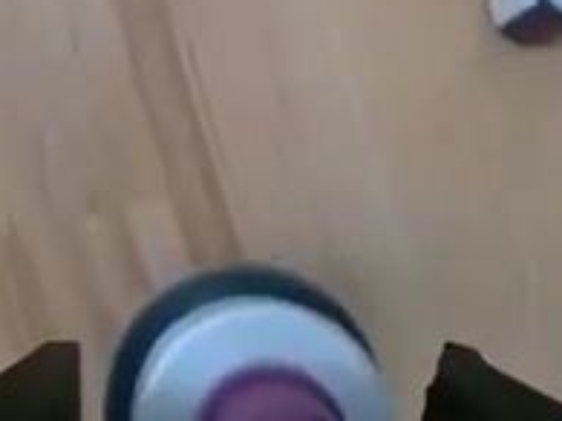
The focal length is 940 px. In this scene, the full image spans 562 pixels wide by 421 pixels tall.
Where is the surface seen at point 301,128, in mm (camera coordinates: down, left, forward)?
(-17, -4, 201)

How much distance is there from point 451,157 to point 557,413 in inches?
4.70

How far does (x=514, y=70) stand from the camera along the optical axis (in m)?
0.209

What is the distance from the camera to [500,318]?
205 millimetres

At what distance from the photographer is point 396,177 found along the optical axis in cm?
20.4

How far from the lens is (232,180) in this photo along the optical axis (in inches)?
7.79

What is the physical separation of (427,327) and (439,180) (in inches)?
1.24

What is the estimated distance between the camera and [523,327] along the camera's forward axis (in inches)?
8.10

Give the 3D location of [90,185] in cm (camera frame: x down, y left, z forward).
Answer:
(-0.5, 4.0, 19.3)

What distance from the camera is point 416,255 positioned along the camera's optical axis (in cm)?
20.3

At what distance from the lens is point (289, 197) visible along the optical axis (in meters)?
0.200

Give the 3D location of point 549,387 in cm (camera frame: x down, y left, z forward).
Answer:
(3.8, -5.7, 20.6)

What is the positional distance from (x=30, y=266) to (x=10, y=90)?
37 mm

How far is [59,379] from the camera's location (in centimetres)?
9.2

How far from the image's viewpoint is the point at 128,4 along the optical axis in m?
0.197
